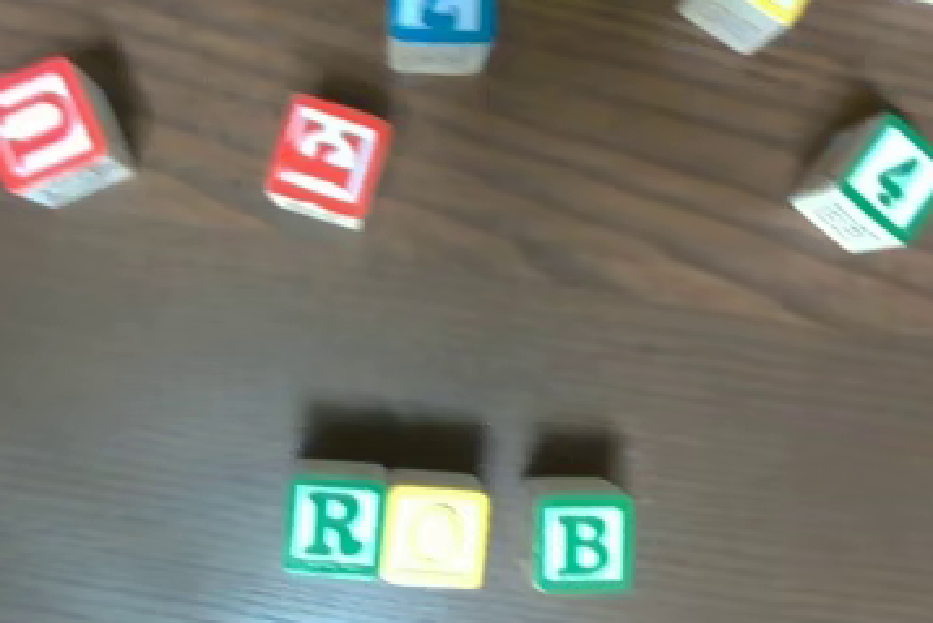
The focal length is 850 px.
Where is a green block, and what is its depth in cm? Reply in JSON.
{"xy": [334, 499], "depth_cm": 25.2}
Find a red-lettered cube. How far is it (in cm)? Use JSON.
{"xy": [45, 121], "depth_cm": 23.5}
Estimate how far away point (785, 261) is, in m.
0.291
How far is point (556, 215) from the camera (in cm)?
28.2
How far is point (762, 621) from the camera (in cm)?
30.1
